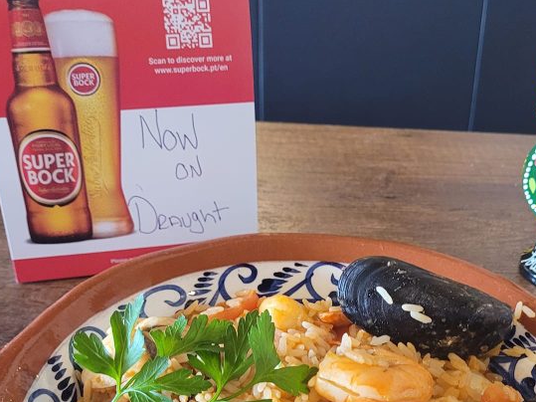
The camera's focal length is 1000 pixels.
As far as I can tell, the parsley sprig is 418 millimeters from the camera.
Of the point at column 74, row 309 and the point at column 69, row 233, the camera is closer to the point at column 74, row 309.
In camera coordinates, the black mussel shell at column 436, row 300 has a depth of 452 millimeters.
In this image, the depth of the red promotional card at column 107, row 67 is roughly 500 millimeters.
The depth at the point at column 26, row 189 is 517 millimeters.
The picture puts the point at column 468, row 349 at a depth of 461 millimeters.
The actual distance between the parsley sprig at column 195, row 377 and the red promotional card at column 107, row 67 is close to 181 millimeters.
